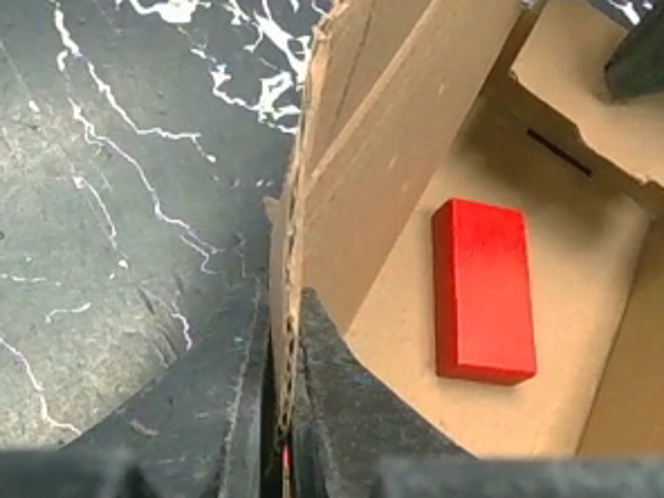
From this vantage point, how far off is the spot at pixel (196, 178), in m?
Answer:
roughly 0.283 m
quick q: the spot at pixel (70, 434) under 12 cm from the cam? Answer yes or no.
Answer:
no
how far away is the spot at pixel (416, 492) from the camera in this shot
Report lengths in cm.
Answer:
roughly 3.3 cm
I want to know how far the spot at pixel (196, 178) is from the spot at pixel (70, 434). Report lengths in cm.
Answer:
roughly 8.9 cm
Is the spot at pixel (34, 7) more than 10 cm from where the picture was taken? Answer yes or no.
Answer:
yes
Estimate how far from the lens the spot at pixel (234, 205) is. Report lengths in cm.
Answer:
roughly 28.5 cm
